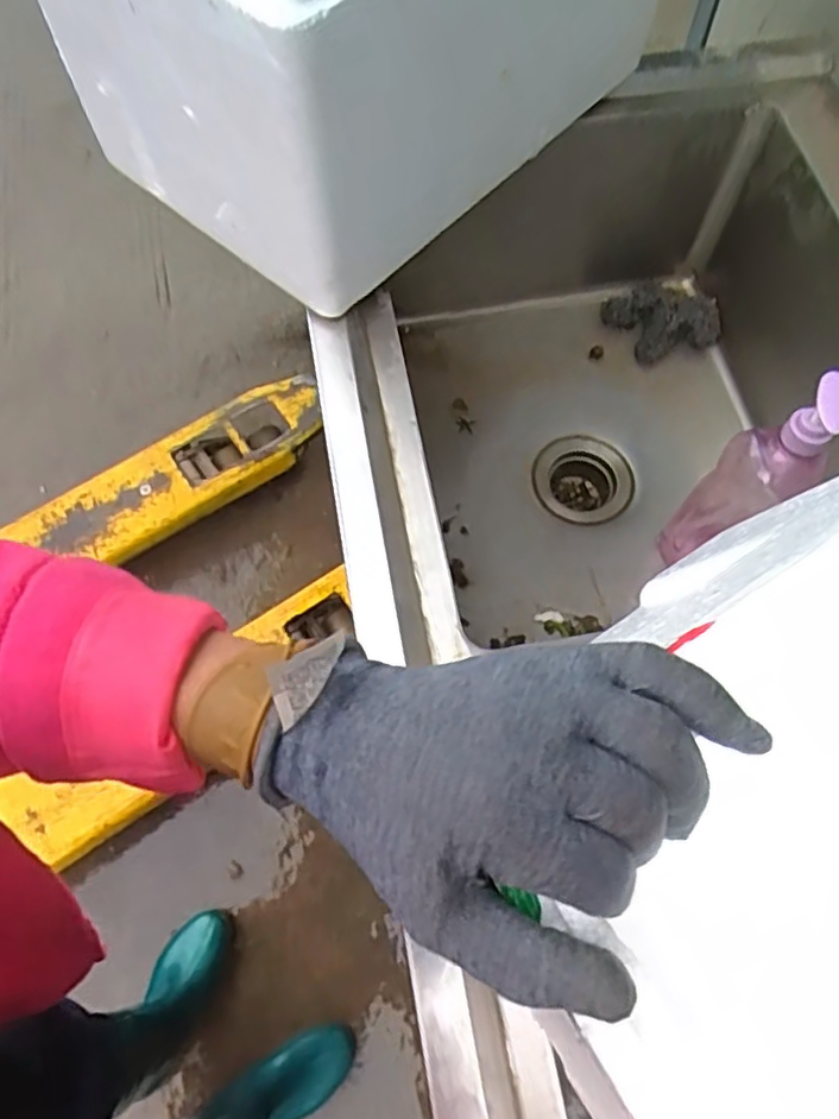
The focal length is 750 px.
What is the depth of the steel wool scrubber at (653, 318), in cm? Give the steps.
Opposite edges: (601, 322), (721, 322)
Real span ≈ 14.9 cm
Apparent span = 721 - 601 = 120 px
Depth = focal length · real span / apparent span = 750 · 14.9 / 120 = 93.1 cm
